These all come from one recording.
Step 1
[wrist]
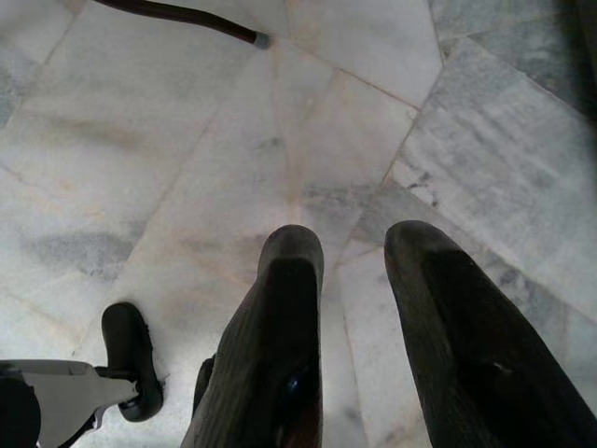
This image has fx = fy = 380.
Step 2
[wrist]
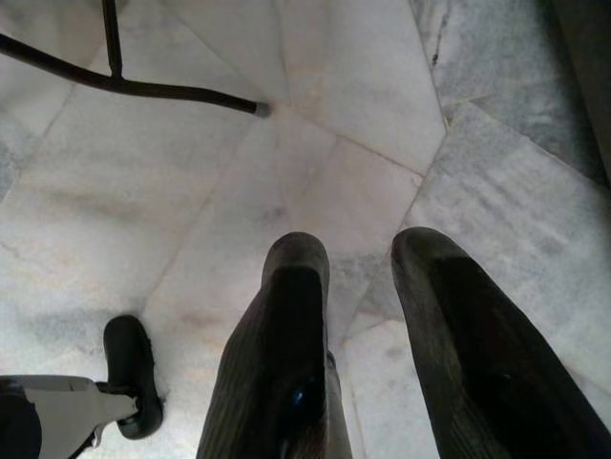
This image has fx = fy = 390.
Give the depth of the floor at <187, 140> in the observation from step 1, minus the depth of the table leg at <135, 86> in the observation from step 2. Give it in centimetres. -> 10.8 cm
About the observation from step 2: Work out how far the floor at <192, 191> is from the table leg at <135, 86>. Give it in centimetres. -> about 18.6 cm
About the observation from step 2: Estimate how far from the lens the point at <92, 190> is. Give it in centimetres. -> about 66.3 cm
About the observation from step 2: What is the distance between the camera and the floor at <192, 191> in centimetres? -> about 65.9 cm
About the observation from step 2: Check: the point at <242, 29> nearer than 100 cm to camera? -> yes
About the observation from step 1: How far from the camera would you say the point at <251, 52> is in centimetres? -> about 66.2 cm
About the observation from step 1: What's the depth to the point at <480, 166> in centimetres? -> about 65.6 cm
